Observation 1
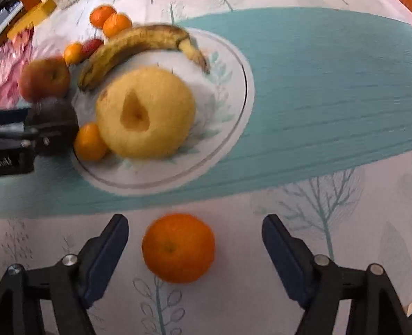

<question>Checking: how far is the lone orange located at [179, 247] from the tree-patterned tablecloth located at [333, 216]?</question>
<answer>about 11 centimetres</answer>
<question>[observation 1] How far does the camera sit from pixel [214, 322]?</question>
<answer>about 12 centimetres</answer>
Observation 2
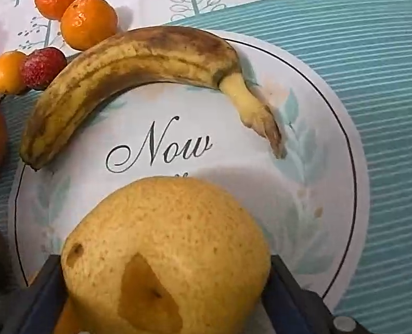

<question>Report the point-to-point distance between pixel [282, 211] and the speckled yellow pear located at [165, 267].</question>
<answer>about 7 centimetres</answer>
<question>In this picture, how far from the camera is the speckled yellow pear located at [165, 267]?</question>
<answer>about 8 centimetres</answer>
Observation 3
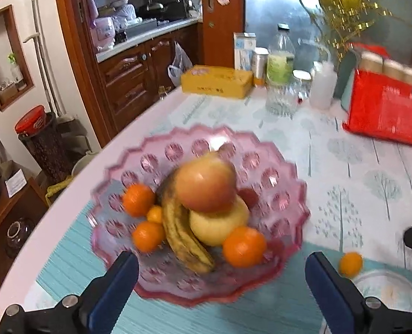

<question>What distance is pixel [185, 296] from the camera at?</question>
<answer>about 18 centimetres</answer>
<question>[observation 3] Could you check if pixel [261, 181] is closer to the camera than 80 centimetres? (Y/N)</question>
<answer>Y</answer>
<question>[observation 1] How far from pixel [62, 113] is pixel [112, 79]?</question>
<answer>about 8 centimetres</answer>
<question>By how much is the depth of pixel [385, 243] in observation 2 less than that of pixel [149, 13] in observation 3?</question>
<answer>143 centimetres</answer>
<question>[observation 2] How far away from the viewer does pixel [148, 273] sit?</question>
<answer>about 9 centimetres</answer>
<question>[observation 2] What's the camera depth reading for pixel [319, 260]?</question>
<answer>about 13 centimetres</answer>
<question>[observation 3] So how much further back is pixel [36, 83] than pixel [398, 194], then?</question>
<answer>about 71 centimetres</answer>
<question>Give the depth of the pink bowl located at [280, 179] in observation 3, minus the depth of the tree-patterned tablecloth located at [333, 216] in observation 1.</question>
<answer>17 centimetres</answer>
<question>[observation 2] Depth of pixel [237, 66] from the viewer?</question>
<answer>about 15 centimetres</answer>
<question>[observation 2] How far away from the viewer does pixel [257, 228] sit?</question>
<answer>about 10 centimetres</answer>
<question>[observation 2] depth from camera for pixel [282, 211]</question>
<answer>about 14 centimetres</answer>
